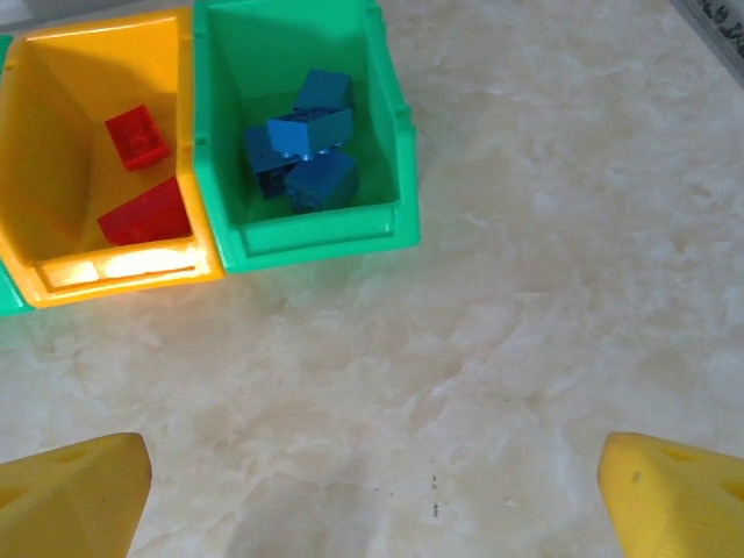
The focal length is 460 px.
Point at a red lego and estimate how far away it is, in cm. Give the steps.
Pixel: (137, 140)
Edge pixels: (116, 148), (158, 129)
Size in pixels = sqrt((158 - 116)**2 + (148 - 129)**2) = 46 px
Real size ~ 3.3 cm
Distance from the camera = focal length * real size / size in pixels = 460 * 3.3 / 46 = 33.0 cm
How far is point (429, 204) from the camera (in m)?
0.325
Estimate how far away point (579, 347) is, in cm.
27.9
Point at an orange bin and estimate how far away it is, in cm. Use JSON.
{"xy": [73, 76], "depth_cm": 32.3}
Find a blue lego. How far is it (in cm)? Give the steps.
Pixel: (327, 90)
Edge pixels: (301, 90), (351, 88)
Size in pixels = sqrt((351 - 301)**2 + (90 - 88)**2) = 50 px
Real size ~ 3.6 cm
Distance from the camera = focal length * real size / size in pixels = 460 * 3.6 / 50 = 33.1 cm
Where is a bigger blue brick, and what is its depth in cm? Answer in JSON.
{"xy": [308, 133], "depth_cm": 27.1}
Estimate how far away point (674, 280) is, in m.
0.293
